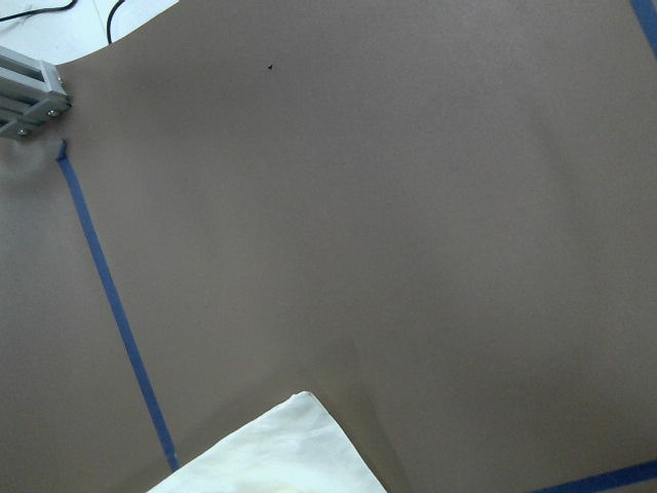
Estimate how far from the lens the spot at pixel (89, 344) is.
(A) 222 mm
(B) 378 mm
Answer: (B) 378 mm
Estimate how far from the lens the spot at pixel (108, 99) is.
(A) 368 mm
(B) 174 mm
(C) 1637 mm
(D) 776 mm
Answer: (A) 368 mm
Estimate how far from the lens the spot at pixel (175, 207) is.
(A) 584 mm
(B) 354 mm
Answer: (B) 354 mm
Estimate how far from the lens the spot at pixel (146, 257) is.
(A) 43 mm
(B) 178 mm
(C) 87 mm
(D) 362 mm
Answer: (D) 362 mm
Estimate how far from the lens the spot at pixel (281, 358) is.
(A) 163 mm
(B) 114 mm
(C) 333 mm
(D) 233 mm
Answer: (C) 333 mm
